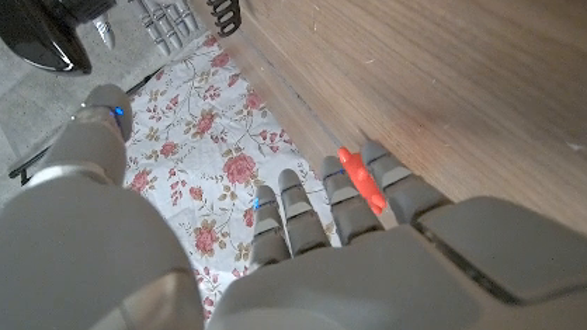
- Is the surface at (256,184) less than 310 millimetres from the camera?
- no
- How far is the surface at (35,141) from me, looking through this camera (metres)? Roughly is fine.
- Estimated at 1.00 metres.
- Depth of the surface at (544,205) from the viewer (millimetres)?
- That's 169 millimetres.
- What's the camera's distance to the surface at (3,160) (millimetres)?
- Its depth is about 974 millimetres.
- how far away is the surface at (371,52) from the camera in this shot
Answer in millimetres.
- Maybe 227 millimetres.
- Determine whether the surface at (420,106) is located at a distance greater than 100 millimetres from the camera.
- yes
